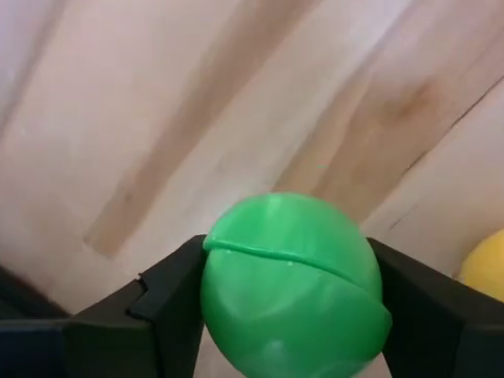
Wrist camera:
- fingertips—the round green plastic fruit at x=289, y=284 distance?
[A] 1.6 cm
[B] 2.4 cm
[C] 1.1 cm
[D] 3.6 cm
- D
